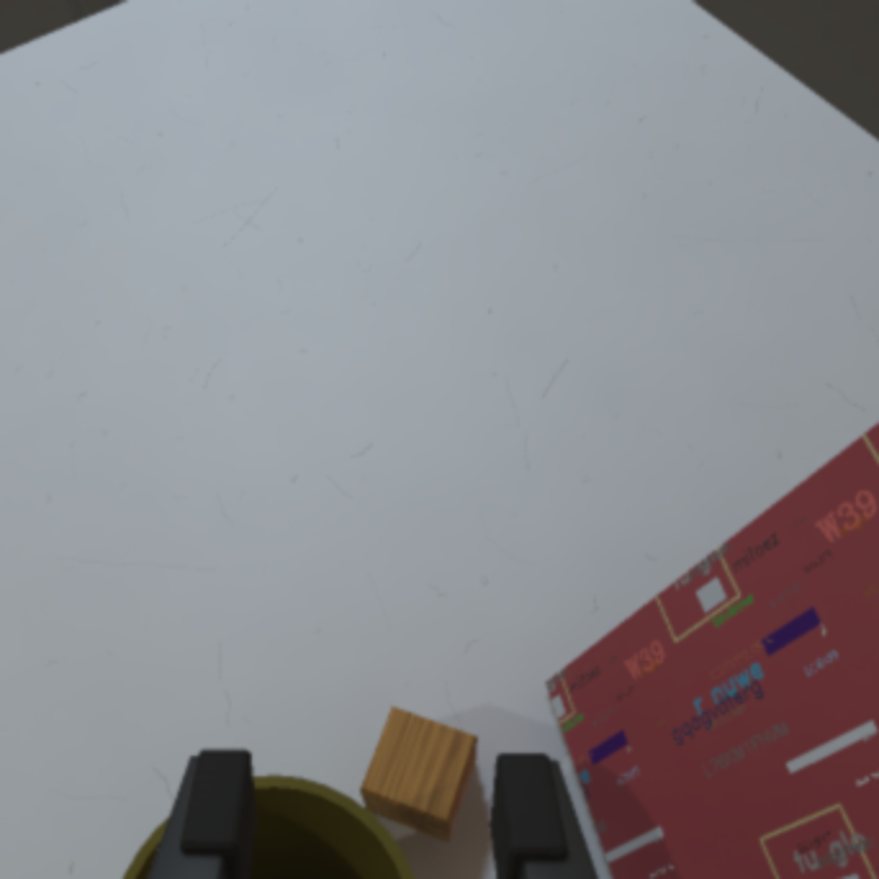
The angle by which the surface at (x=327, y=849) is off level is 82°.
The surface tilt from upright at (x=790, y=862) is 29°.
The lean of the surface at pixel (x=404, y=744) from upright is 90°.
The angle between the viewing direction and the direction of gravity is 33°.
